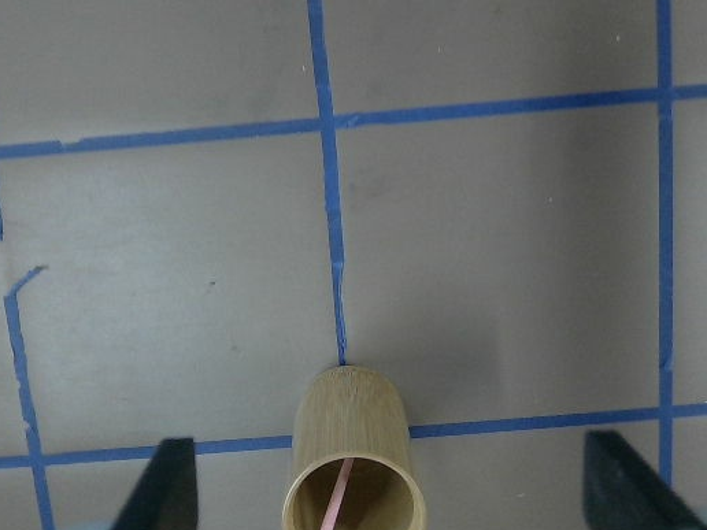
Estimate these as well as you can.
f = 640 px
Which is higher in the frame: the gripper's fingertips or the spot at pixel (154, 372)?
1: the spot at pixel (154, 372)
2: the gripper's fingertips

1

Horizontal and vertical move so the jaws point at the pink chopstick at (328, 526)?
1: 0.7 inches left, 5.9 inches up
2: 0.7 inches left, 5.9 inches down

2

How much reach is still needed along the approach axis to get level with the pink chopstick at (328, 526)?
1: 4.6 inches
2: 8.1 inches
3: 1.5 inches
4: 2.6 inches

2

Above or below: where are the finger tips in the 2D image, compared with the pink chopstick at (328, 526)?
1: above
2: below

1

